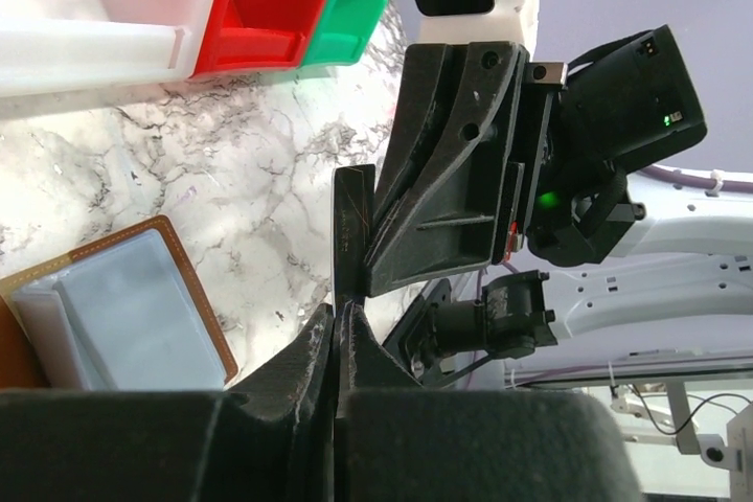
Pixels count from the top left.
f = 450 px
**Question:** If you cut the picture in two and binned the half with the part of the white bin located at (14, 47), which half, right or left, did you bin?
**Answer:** left

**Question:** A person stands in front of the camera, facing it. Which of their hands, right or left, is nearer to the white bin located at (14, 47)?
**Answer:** right

